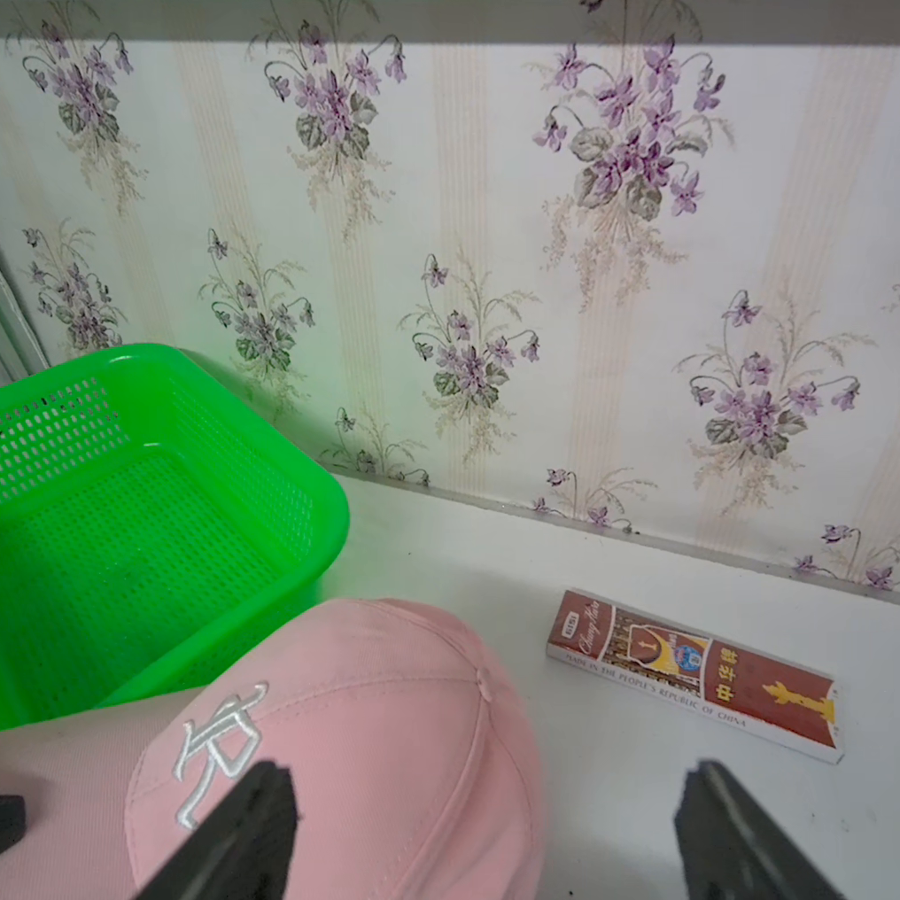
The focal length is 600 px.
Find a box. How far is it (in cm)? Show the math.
Position in the image: (737, 686)
Edges: (690, 709), (716, 638)
Span in the image = √((716 - 690)² + (709 - 638)²) = 76 px
Physical span ≈ 5.1 cm
Depth = focal length × physical span / span in the image = 600 × 5.1 / 76 = 40.3 cm
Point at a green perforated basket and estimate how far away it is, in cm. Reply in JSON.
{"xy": [81, 534], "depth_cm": 52.3}
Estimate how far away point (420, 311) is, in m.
0.507
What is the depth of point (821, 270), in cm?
39.2
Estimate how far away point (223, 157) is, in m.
0.489
